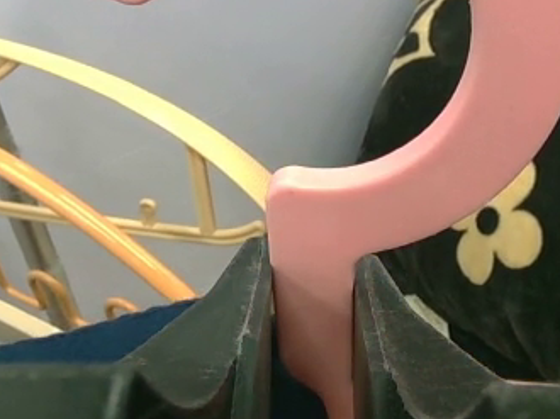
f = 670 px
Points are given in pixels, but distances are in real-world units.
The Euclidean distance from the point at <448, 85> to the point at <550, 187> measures 15 centimeters.
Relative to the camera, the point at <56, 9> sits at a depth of 56 centimeters.
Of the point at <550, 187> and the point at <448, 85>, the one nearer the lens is the point at <550, 187>.
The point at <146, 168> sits 68 centimeters from the camera.
